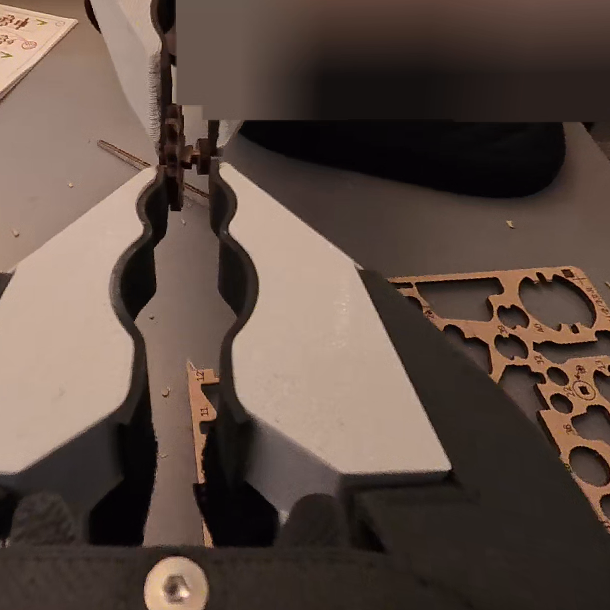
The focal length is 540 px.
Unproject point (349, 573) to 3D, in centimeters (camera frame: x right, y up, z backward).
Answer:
(0.3, -2.5, -5.8)

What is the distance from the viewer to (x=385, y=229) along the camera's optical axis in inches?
10.75

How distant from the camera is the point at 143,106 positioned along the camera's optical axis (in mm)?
134

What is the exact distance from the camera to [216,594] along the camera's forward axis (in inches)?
2.15

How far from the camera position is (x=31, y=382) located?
0.235 feet

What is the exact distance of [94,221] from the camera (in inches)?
3.97

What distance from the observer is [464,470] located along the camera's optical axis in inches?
2.90

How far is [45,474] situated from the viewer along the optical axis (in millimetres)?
64

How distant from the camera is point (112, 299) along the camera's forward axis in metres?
0.085

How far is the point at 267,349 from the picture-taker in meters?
0.083
